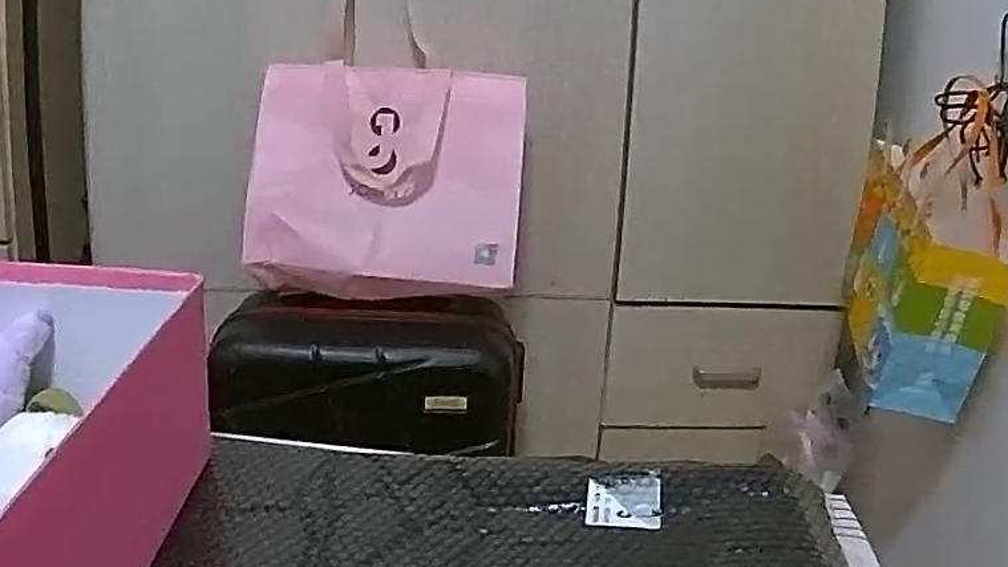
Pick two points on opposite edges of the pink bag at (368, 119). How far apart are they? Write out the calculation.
Physical size ≈ 30.6 cm
Edges: (261, 111), (523, 132)
Size in pixels = √((523 − 261)² + (132 − 111)²) = 263 px
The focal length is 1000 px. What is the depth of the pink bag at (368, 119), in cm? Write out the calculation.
Depth = focal length × physical size / size in pixels = 1000 × 30.6 / 263 = 116.3 cm
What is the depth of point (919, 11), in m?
1.122
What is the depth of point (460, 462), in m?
0.569
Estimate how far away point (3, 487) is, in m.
0.411
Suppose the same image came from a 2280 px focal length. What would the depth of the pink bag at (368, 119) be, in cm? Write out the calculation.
Depth = focal length × physical size / size in pixels = 2280 × 30.6 / 263 = 265.3 cm
